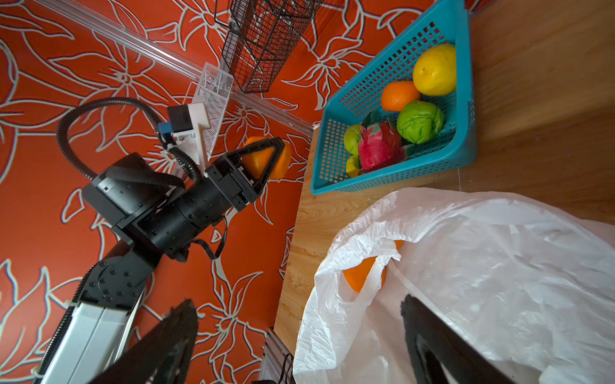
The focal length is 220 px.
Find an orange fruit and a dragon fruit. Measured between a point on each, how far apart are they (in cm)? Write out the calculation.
Orange fruit: at (400, 92), depth ≈ 41.7 cm
Dragon fruit: at (381, 143), depth ≈ 39.8 cm
Difference in the image plane ≈ 10.5 cm
Depth difference = 41.7 - 39.8 = 1.9 cm
Total distance = √(difference in the image plane² + depth difference²) = √(10.5² + 1.9²) = 10.7 cm
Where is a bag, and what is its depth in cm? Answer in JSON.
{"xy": [503, 263], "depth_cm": 26.3}
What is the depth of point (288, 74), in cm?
68.7
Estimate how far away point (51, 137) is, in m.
0.562
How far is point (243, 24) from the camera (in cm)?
52.0
